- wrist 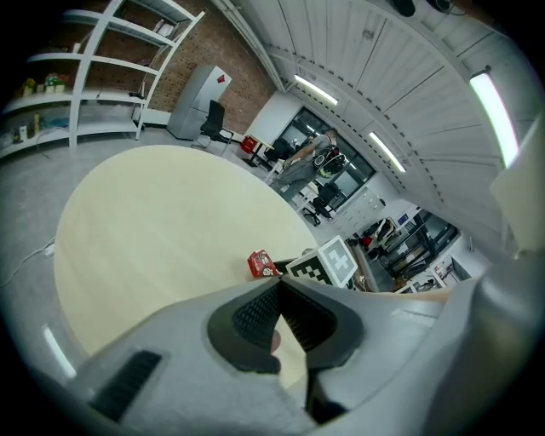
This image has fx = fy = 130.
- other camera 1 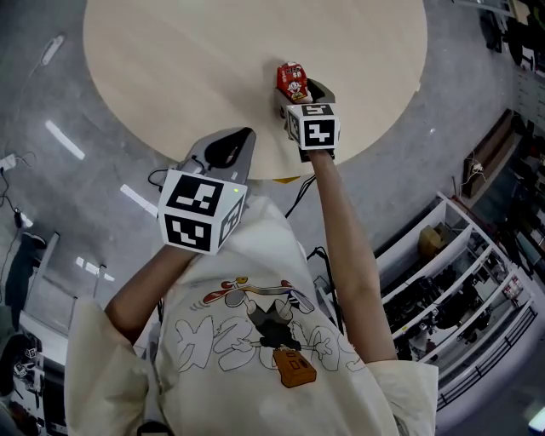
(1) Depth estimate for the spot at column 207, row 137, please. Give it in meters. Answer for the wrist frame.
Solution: 2.88 meters.
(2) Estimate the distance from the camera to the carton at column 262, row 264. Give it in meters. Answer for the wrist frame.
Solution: 0.31 meters from the camera.
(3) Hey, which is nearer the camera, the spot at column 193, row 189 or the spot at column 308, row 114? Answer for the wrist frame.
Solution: The spot at column 193, row 189 is closer.
